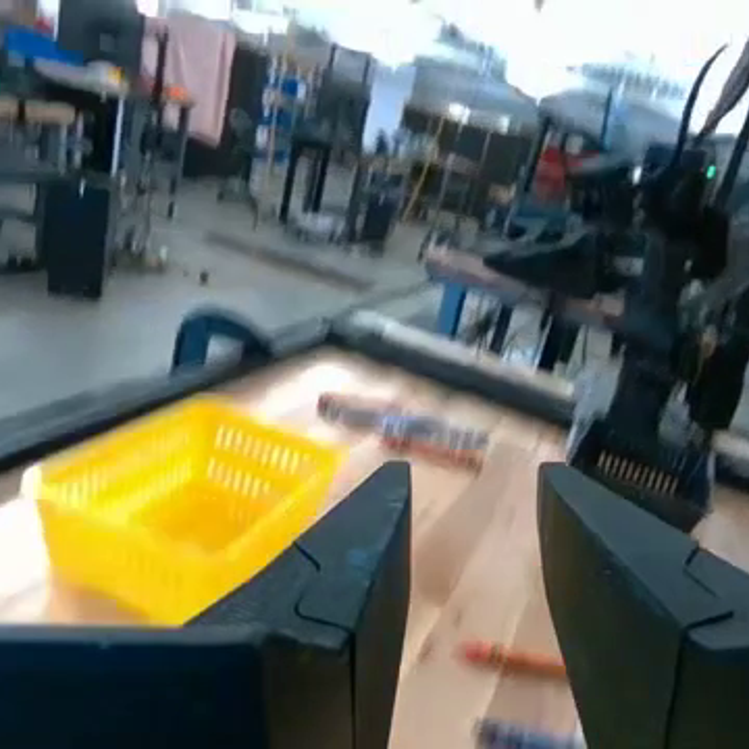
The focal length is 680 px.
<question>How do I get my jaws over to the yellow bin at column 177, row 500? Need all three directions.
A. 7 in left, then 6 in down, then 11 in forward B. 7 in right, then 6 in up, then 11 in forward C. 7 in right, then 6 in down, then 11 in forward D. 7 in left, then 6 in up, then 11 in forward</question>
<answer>A.</answer>
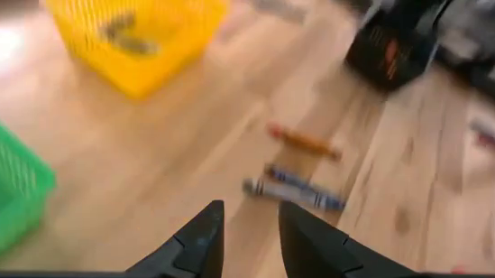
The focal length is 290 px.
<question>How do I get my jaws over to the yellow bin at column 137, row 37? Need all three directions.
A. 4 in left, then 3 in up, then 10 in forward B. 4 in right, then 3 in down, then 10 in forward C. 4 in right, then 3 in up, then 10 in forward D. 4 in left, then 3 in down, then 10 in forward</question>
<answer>A.</answer>
